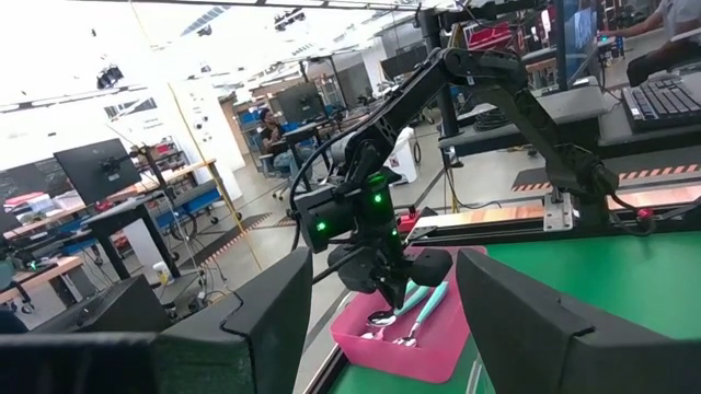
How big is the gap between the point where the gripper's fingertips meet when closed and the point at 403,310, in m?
0.54

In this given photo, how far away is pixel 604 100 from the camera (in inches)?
41.95

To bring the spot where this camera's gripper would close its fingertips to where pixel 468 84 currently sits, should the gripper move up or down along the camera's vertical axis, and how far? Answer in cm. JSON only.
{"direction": "up", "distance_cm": 19.3}

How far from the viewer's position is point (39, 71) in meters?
4.15

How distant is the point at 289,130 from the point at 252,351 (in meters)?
4.83

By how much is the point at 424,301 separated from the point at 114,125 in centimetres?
549.3

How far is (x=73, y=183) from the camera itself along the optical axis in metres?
2.48

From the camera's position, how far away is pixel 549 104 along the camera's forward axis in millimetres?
1093

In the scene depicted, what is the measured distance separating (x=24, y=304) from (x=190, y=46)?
3899mm

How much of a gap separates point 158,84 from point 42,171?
1.78 metres

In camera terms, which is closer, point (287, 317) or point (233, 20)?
point (287, 317)

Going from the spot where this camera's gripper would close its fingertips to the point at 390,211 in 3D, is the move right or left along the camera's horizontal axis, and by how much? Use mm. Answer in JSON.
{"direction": "right", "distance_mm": 40}

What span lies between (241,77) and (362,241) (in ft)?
17.66

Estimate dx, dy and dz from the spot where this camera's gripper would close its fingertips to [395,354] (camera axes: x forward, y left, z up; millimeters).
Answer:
(367, -47, -188)

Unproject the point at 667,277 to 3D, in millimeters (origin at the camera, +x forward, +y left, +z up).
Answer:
(502, -449, -110)

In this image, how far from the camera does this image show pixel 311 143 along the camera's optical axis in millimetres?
4993

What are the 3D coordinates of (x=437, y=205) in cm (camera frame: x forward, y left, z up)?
(329.5, -77.8, -4.5)

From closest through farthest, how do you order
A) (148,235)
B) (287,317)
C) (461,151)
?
(287,317) → (461,151) → (148,235)

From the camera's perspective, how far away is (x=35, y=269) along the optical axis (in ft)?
7.27

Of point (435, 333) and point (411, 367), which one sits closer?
point (411, 367)

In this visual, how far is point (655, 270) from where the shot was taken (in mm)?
520

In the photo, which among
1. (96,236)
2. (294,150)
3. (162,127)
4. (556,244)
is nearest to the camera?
(556,244)

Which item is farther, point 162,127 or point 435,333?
point 162,127

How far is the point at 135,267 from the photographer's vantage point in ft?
11.74

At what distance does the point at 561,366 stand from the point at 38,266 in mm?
3073

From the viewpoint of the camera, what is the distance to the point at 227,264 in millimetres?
3607

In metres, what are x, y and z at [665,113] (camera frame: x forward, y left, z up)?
(0.872, -0.774, 0.216)
